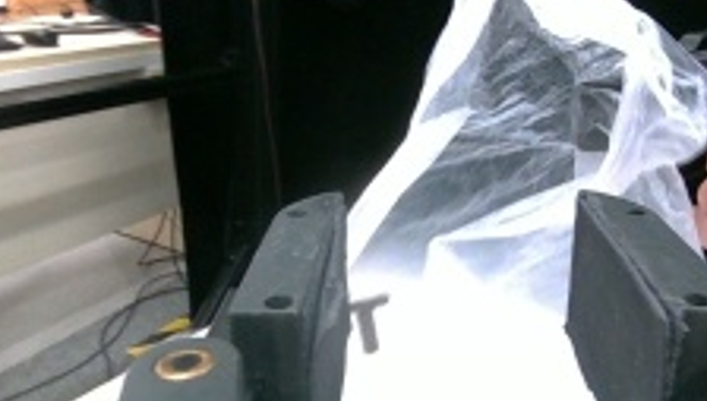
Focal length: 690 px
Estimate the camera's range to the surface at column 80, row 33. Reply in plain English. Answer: Looking through the camera, the surface at column 80, row 33 is about 1.98 m away.
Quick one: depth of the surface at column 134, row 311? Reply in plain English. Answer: From the lens, the surface at column 134, row 311 is about 2.09 m away.
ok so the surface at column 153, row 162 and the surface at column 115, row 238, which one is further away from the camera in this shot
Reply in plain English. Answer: In terms of distance to the camera, between the surface at column 153, row 162 and the surface at column 115, row 238 the larger belongs to the surface at column 115, row 238.
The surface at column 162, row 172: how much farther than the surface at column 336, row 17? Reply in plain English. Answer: The camera's distance to the surface at column 162, row 172 is greater than its distance to the surface at column 336, row 17 by 0.39 m.
